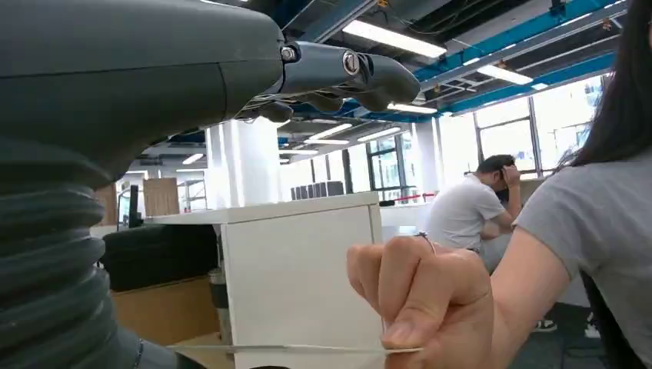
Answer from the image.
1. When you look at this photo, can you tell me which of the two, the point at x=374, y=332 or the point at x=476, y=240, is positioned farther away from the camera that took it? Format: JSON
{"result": "point at x=476, y=240"}
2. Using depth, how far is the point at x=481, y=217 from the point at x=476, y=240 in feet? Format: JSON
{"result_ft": 0.5}
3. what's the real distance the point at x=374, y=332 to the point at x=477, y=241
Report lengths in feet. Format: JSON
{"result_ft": 5.7}
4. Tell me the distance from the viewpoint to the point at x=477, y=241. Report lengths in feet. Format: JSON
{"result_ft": 6.4}
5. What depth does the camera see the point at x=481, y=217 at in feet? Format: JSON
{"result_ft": 6.2}
